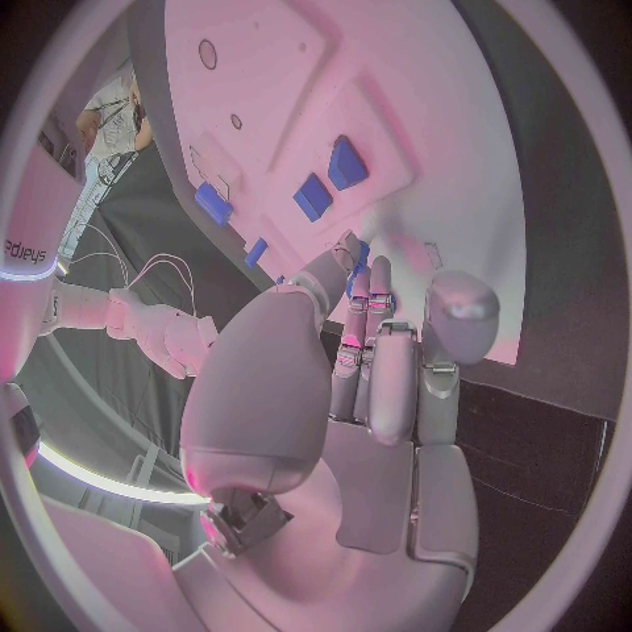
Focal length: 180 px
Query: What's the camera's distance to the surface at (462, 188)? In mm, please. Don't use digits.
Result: sixty-three millimetres
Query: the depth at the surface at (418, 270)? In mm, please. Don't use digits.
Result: one hundred twenty-seven millimetres
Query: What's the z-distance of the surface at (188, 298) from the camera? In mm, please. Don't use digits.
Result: one thousand twenty-three millimetres
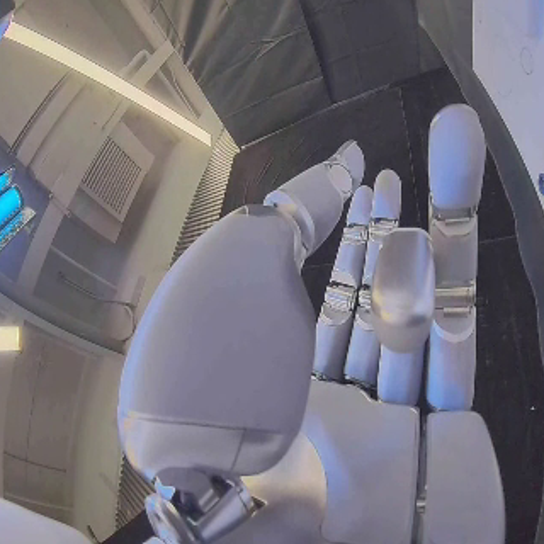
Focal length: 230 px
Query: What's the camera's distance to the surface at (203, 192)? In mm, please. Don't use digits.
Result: one thousand four hundred eighty millimetres
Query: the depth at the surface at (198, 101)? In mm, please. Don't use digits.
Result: two thousand one hundred fifty-five millimetres
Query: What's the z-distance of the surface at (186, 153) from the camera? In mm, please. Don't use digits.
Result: two thousand thirteen millimetres
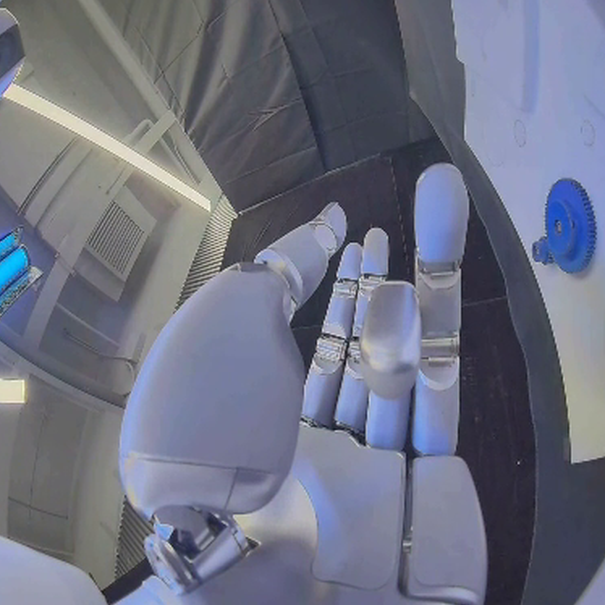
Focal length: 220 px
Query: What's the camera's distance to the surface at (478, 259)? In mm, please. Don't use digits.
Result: six hundred twenty-one millimetres
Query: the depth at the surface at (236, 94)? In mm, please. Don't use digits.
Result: nine hundred eleven millimetres
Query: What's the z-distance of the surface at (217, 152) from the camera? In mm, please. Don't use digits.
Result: one thousand one hundred fifty-nine millimetres
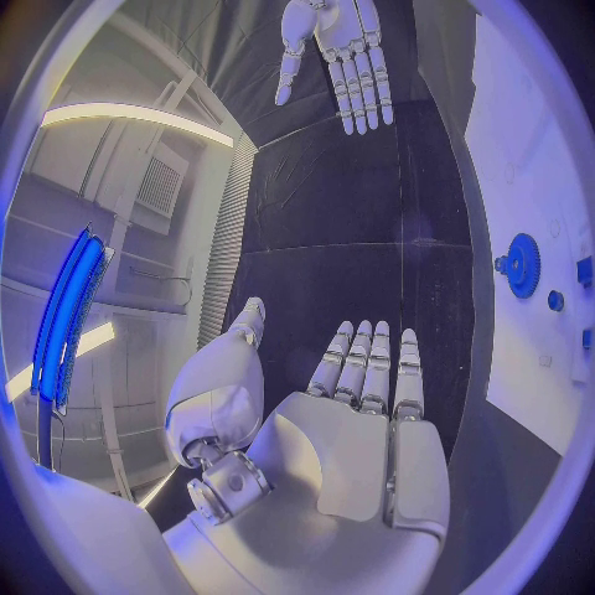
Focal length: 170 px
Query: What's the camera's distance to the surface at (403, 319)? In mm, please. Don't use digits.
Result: five hundred seventy-nine millimetres
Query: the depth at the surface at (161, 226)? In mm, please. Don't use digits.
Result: one thousand two hundred twenty-four millimetres
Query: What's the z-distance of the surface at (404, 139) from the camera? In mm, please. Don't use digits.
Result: six hundred twenty-one millimetres
